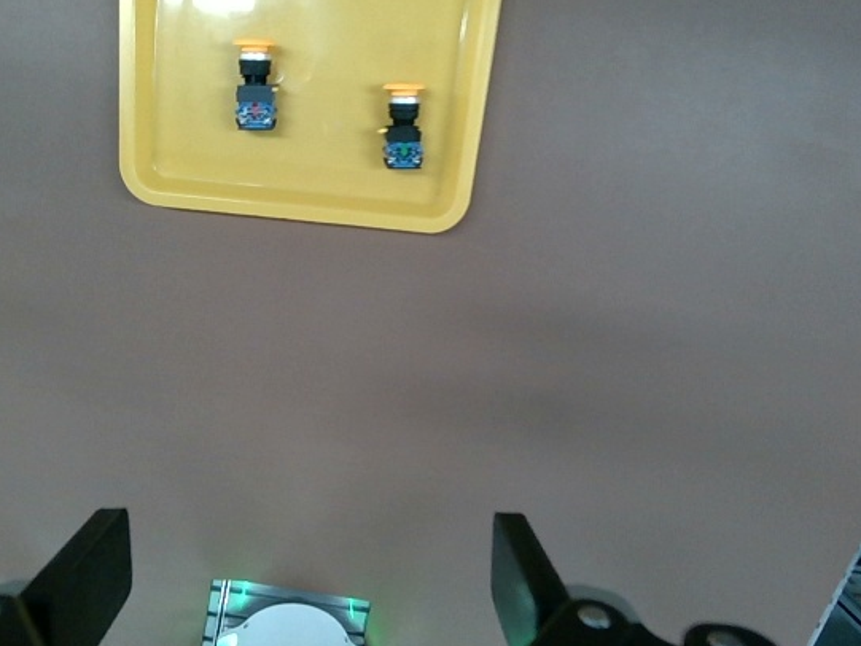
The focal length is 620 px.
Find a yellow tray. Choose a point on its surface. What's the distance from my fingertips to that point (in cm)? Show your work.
Where the fingertips would meet: pixel (318, 525), depth ≈ 16.4 cm
Yellow tray: pixel (363, 3), depth ≈ 56.6 cm
Ahead = object depth − fingertip depth = 56.6 − 16.4 = 40.2 cm
Right of the fingertips ≈ 1.5 cm
Down from the fingertips ≈ -33.5 cm
Total distance = √(ahead² + right² + down²) = √(40.2² + 1.5² + (-33.5)²) = 52.4 cm
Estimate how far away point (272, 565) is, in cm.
74.0
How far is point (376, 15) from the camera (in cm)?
56.9
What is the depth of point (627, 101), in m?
0.594
